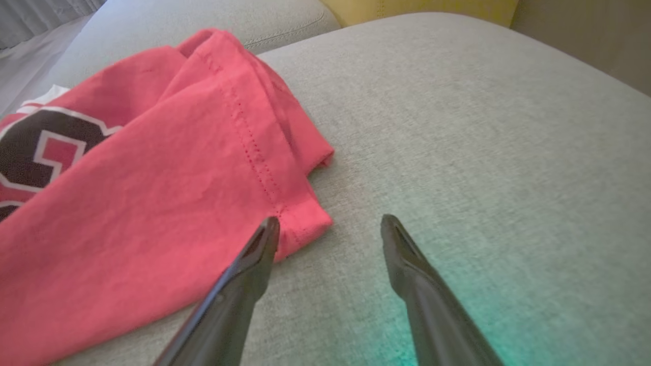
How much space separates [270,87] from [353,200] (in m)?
0.066

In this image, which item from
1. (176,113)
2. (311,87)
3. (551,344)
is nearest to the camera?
(551,344)

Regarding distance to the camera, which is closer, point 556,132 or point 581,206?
point 581,206

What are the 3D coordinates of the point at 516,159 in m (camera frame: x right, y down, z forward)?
(0.100, -0.023, 0.129)

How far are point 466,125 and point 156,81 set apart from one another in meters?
0.175

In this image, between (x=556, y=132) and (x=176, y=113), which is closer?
(x=176, y=113)

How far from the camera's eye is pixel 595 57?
377mm

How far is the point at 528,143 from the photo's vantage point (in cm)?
13.5

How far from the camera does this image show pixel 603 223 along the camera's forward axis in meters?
0.104

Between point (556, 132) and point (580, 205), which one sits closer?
point (580, 205)

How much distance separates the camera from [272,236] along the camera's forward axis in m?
0.095

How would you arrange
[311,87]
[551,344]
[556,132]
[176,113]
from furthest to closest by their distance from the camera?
[311,87], [556,132], [176,113], [551,344]

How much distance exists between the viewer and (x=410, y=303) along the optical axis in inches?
3.00

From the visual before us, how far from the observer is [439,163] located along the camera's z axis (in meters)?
0.132

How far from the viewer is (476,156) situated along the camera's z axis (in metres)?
0.132

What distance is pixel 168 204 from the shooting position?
0.106 m

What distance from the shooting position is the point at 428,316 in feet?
0.217

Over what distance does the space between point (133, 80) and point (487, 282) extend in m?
0.193

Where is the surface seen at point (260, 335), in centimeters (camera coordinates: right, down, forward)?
(-2.5, 5.0, 9.3)

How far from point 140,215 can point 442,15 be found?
1.154ft

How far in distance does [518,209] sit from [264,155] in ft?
0.384

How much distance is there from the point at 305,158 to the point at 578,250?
125 mm

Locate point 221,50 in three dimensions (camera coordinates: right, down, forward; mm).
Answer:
(-51, -75, 121)
